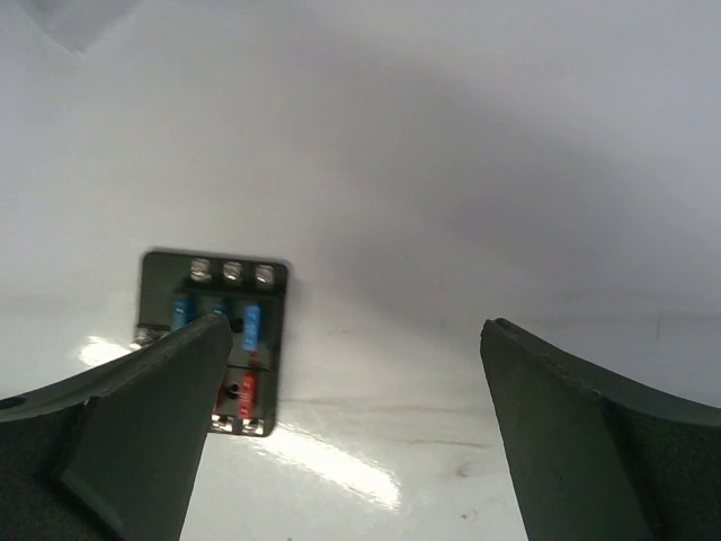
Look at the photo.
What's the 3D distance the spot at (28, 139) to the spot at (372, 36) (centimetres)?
About 17.3 centimetres.
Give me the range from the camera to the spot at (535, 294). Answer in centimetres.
About 21.9 centimetres.
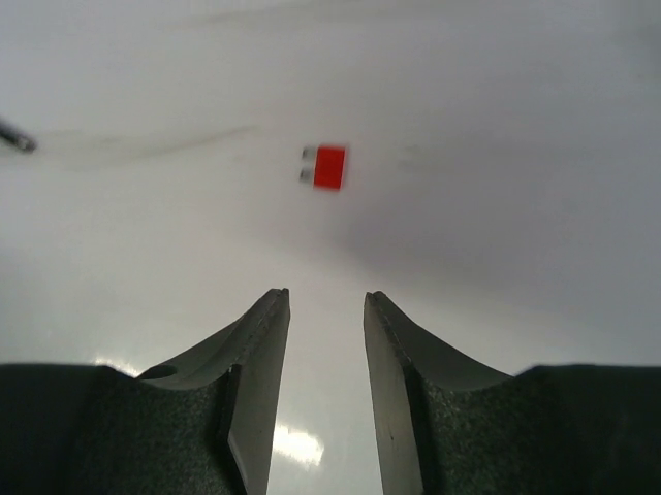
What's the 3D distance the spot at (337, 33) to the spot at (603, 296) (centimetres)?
About 17.7 centimetres.
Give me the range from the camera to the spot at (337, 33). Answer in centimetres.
About 17.5 centimetres.
